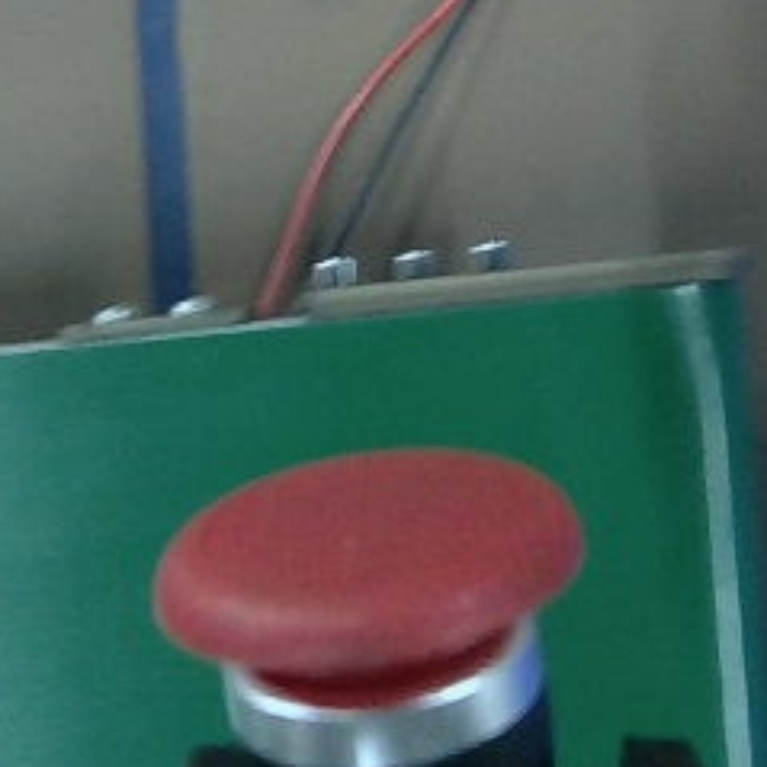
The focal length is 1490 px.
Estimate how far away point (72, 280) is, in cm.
34.0
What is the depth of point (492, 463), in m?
0.159
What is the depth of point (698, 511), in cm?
27.0
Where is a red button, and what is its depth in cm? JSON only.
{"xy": [361, 582], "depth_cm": 13.9}
